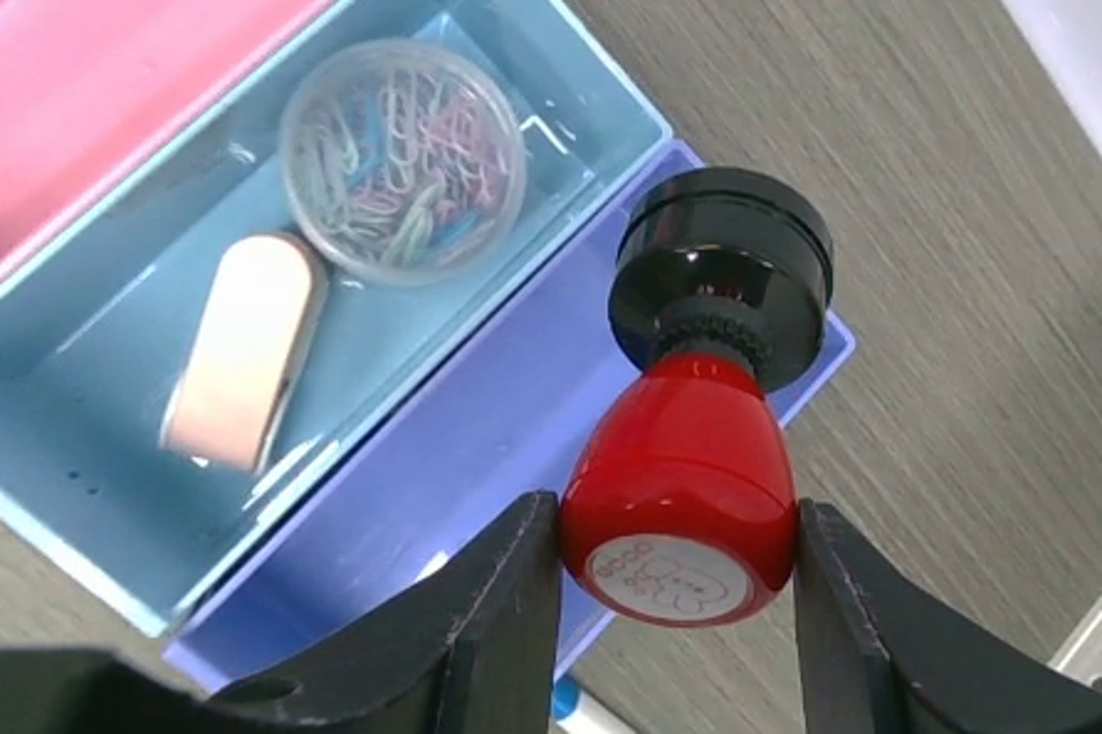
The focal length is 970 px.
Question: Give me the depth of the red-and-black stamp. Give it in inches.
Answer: That's 5.1 inches.

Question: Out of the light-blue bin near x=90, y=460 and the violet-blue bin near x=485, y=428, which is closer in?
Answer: Closer: the light-blue bin

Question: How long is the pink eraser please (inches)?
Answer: It's about 2.4 inches long.

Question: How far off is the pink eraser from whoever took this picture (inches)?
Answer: 9.4 inches, roughly.

